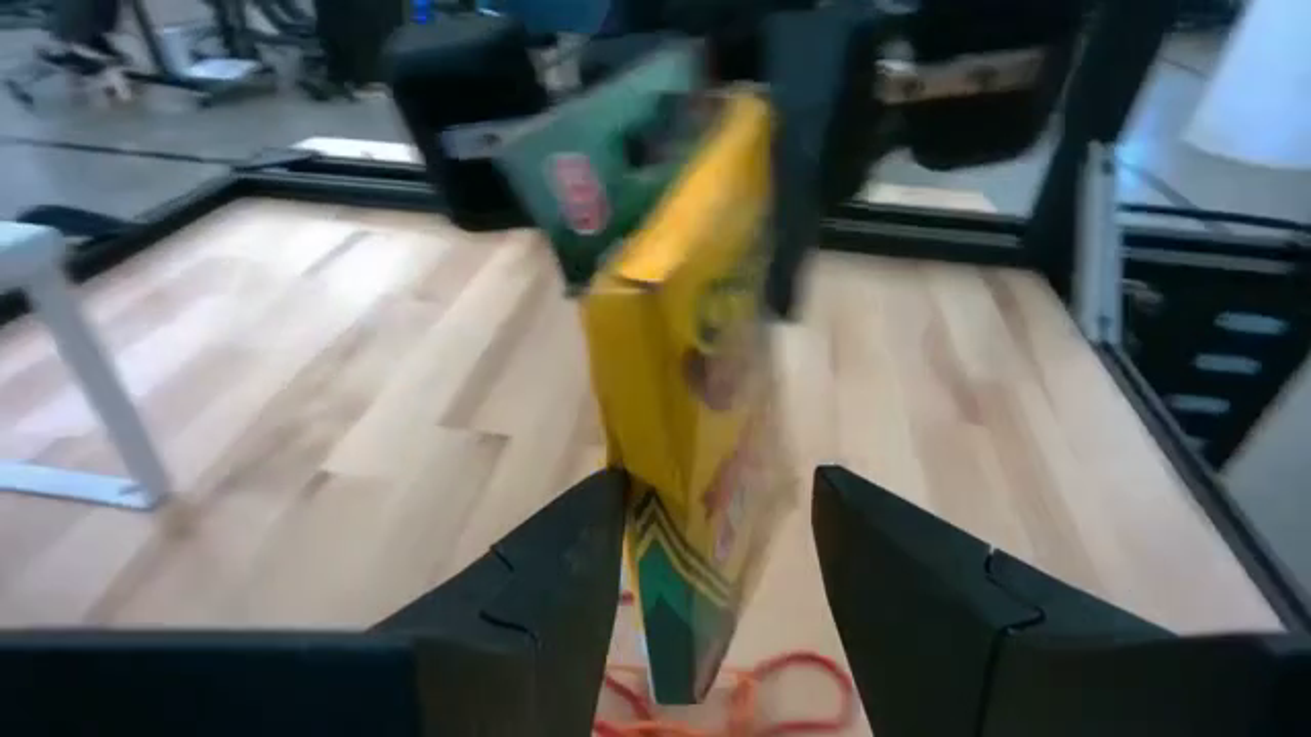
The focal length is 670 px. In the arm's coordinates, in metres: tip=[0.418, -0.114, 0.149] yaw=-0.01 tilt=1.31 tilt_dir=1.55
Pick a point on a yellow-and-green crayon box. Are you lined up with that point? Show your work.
Yellow-and-green crayon box: at (670, 406)
Where the gripper would land if lowered straight down: (722, 490)
Gap right in the image ≈ -0.009 m
Gap up in the image ≈ -0.003 m
Image right, in the arm's axes = (cos(yaw), sin(yaw)) = (cos(-0.01), sin(-0.01)) = (1.000, -0.010)
Image up, in the arm's axes = (-sin(yaw), cos(yaw)) = (0.010, 1.000)
Move = gap right · image right + gap up · image up = -0.009 · (1.000, -0.010) + (-0.003) · (0.010, 1.000) = (-0.009, -0.003) m
Goal = tip + move = (0.418, -0.114) + (-0.009, -0.003) = (0.409, -0.117) m
Length of the move = √((-0.009)² + (-0.003)²) = 0.009 m
Lined up (within 0.02 m)? 0.009 < 0.02, so yes
